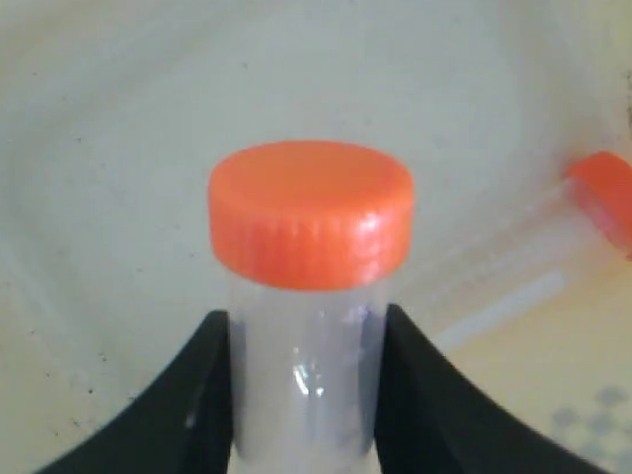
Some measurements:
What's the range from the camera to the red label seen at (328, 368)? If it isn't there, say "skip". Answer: skip
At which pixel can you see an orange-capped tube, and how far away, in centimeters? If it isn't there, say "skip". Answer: (309, 217), 8.6cm
